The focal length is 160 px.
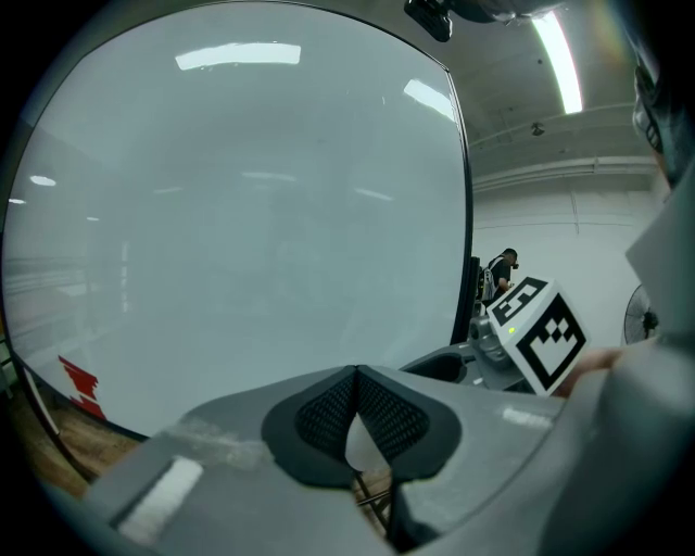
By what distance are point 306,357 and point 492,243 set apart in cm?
321.3

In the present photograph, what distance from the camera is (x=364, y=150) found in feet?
0.553

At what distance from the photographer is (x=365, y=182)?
0.174 meters

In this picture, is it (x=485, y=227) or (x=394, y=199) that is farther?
(x=485, y=227)

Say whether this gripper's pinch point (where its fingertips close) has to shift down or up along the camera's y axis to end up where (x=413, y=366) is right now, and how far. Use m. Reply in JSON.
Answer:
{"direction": "down", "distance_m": 0.051}

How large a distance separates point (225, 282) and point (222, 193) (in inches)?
3.35

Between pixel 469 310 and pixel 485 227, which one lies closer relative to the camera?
pixel 469 310

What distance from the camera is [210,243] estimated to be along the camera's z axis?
122 mm

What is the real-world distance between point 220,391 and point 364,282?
0.671ft

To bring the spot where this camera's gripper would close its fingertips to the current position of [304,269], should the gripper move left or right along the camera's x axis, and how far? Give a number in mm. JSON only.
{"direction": "left", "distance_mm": 54}

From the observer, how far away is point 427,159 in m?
0.208

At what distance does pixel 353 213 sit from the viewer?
0.565ft

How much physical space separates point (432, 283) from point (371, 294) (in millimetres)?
106

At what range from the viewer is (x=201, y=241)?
0.118 meters

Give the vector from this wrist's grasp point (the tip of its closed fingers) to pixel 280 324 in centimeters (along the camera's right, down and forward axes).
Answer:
(-7.9, -1.0, 4.3)

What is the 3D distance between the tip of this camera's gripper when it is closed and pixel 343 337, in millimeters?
74

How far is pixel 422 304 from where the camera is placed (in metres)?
0.226

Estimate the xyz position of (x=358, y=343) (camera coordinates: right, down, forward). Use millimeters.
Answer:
(9, 76, 190)

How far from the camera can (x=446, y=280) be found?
0.243 metres

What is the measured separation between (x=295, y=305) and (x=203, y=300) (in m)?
0.091

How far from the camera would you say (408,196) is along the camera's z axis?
0.199 meters

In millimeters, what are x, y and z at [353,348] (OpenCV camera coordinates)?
(2, 81, 188)

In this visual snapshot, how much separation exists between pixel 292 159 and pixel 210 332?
0.193 metres

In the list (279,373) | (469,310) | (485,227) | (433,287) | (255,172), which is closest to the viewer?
(255,172)

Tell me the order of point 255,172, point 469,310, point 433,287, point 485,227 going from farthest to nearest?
point 485,227 > point 469,310 > point 433,287 > point 255,172

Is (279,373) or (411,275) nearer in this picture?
(279,373)

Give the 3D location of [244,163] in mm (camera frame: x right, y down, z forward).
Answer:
(-105, -115, 124)
